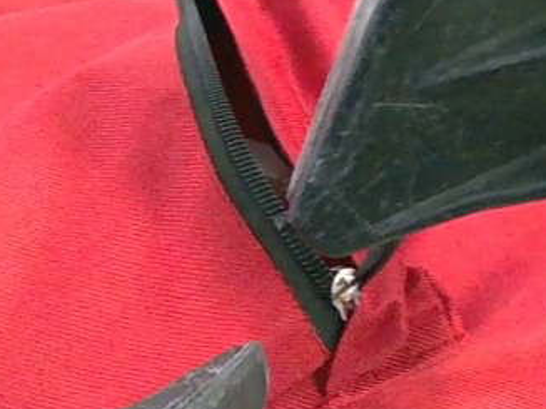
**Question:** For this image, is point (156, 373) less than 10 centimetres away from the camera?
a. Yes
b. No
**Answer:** b. No

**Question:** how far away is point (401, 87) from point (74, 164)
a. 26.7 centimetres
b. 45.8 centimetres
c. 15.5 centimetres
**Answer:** c. 15.5 centimetres

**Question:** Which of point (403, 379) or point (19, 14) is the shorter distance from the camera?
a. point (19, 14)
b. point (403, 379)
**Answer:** b. point (403, 379)

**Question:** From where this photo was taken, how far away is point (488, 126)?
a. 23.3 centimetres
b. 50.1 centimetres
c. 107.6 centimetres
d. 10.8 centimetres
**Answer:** d. 10.8 centimetres

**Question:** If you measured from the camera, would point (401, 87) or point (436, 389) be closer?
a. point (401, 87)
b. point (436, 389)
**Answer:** a. point (401, 87)

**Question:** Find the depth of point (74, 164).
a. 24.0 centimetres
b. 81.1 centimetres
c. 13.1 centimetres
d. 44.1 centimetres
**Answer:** a. 24.0 centimetres

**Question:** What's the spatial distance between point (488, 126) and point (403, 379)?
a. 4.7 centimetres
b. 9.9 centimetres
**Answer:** b. 9.9 centimetres

